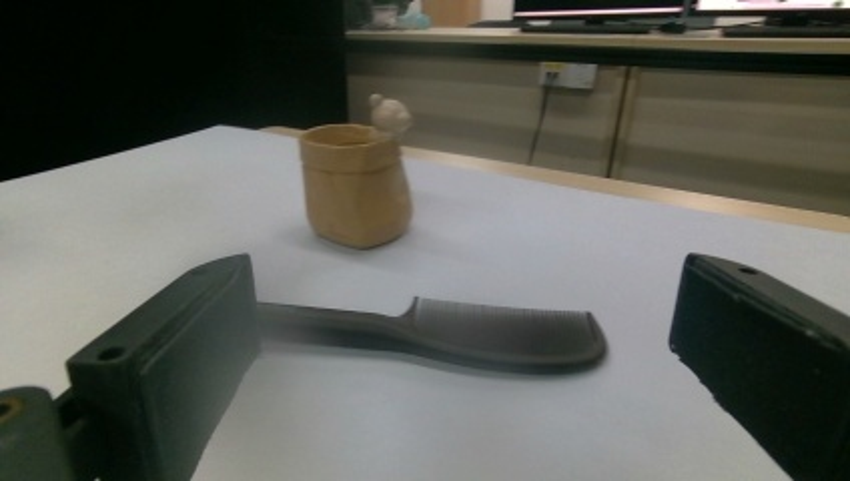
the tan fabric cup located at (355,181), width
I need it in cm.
approx. 7.6 centimeters

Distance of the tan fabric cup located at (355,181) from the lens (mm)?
approx. 304 millimeters

